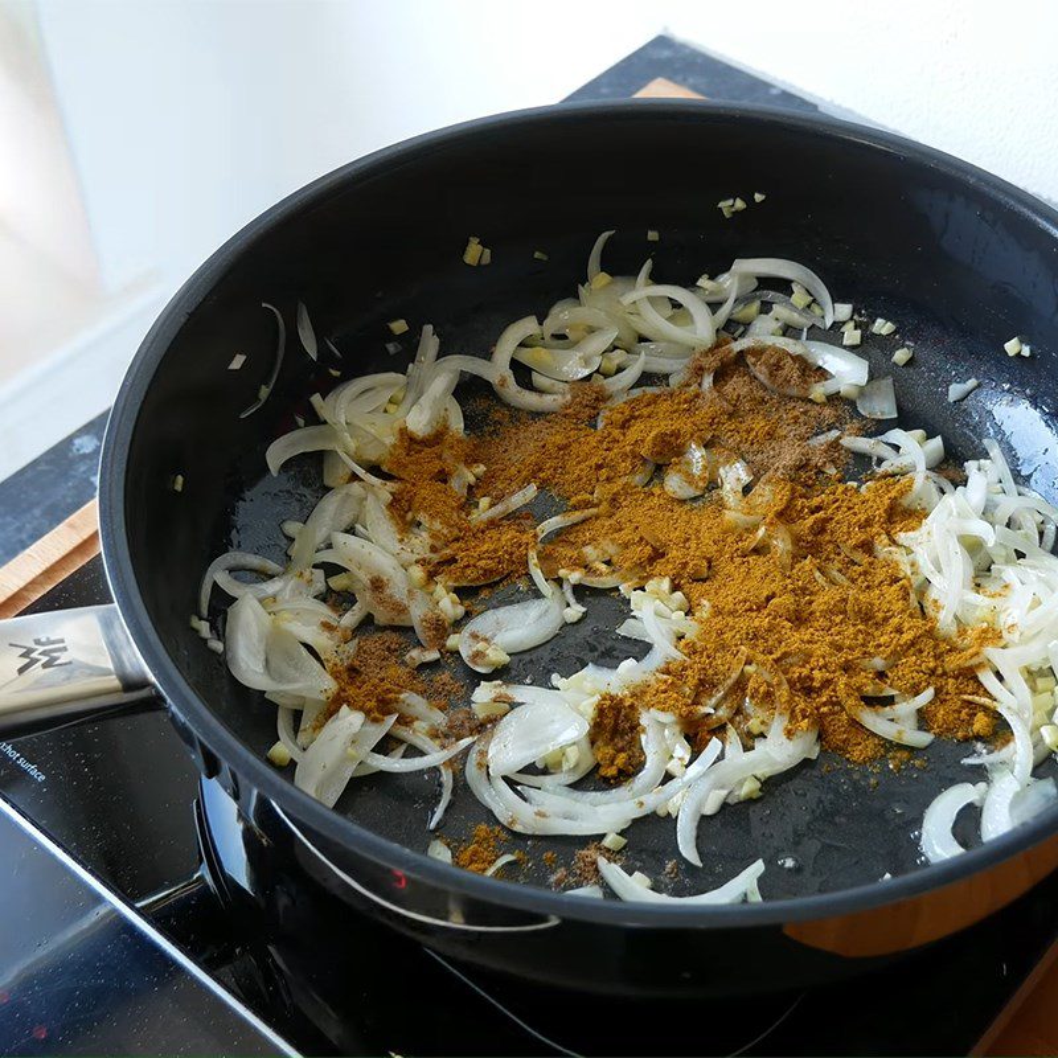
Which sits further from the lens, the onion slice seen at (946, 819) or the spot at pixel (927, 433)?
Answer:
spot at pixel (927, 433)
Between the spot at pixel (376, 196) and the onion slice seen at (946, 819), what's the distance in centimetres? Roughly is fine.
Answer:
25
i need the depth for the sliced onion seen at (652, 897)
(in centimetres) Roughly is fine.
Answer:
50
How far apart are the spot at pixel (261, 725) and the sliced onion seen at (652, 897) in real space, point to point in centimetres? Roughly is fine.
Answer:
12
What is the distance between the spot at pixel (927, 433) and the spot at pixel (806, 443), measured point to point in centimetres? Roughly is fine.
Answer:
4
